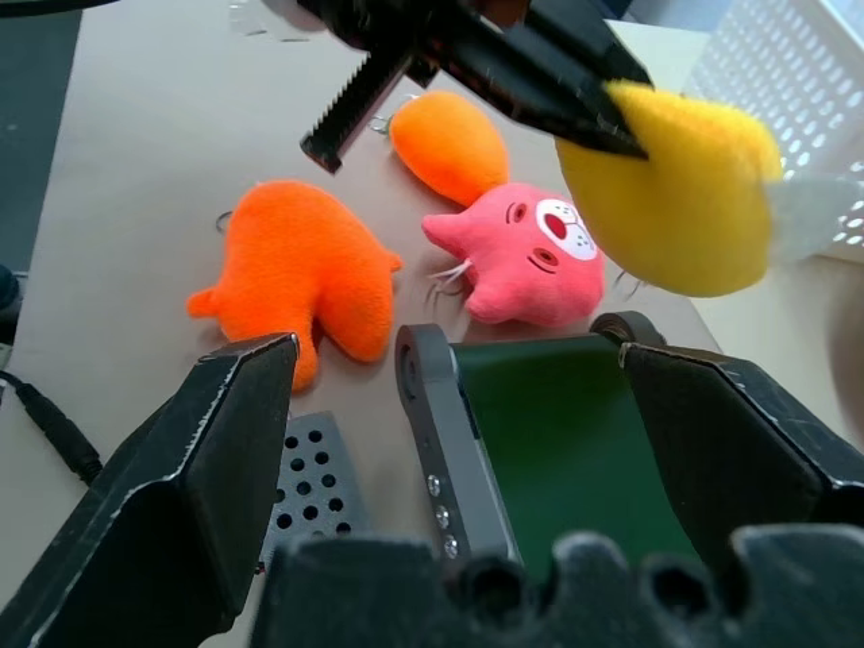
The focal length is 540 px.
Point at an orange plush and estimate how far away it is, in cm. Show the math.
Pixel: (304, 262)
Endpoints: (227, 231), (385, 344)
Size in pixels = √((385 - 227)² + (344 - 231)²) = 194 px
Real size ≈ 9.7 cm
Depth = focal length × real size / size in pixels = 540 × 9.7 / 194 = 27.0 cm
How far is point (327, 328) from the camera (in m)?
0.27
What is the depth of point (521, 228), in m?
0.29
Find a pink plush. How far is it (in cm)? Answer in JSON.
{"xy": [527, 249], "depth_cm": 28.6}
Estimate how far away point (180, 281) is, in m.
0.28
